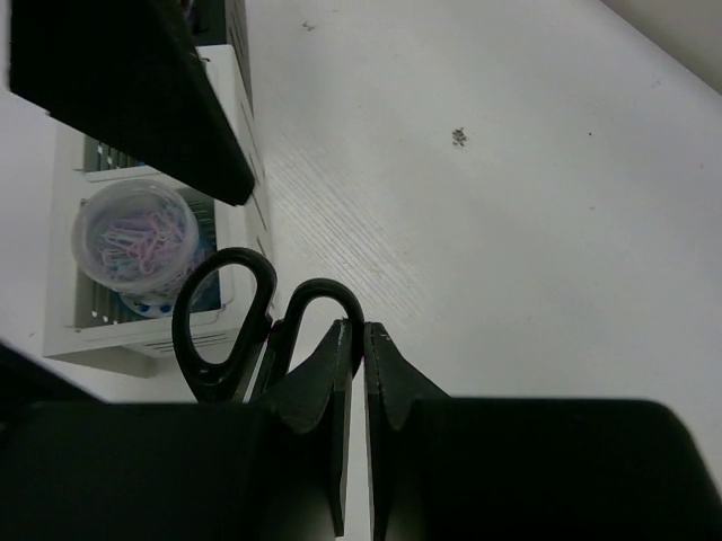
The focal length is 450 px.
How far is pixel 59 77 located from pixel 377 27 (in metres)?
0.411

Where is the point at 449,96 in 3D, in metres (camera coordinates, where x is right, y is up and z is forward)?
(0.092, 0.172, 0.442)

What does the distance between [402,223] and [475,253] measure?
6.9 centimetres

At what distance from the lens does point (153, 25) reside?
0.111 metres

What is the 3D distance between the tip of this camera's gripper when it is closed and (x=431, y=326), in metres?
0.226

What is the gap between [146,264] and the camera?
22.0cm

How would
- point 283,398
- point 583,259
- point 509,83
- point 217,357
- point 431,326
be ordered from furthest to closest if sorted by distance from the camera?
point 509,83 → point 583,259 → point 431,326 → point 217,357 → point 283,398

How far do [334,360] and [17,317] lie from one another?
0.358 m

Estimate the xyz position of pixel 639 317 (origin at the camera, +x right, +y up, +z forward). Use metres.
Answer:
(0.242, -0.042, 0.378)

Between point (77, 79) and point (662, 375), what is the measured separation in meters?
0.432

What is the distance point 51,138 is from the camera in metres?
0.400

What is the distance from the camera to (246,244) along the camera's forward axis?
24.2cm

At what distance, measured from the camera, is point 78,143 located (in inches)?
10.06

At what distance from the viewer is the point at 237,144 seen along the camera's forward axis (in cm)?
14.5

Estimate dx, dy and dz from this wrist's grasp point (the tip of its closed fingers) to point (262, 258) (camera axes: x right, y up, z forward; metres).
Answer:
(-0.031, 0.024, -0.005)

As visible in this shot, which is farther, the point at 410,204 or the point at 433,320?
the point at 410,204

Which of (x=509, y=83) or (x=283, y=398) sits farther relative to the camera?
(x=509, y=83)

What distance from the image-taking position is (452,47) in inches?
18.23

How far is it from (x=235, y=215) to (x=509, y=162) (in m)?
0.284

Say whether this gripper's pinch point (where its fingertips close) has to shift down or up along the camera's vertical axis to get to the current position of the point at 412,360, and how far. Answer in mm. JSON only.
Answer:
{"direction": "down", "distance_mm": 52}

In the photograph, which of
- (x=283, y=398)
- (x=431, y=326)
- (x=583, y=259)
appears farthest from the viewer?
(x=583, y=259)

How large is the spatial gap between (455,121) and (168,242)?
12.25 inches

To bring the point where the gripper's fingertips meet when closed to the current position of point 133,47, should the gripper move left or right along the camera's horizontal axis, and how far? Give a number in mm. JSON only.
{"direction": "left", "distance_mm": 59}

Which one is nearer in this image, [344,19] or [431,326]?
[431,326]

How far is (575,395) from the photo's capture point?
35.3 centimetres

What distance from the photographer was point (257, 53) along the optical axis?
446mm

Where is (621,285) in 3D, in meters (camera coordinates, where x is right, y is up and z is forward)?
(0.231, -0.015, 0.386)
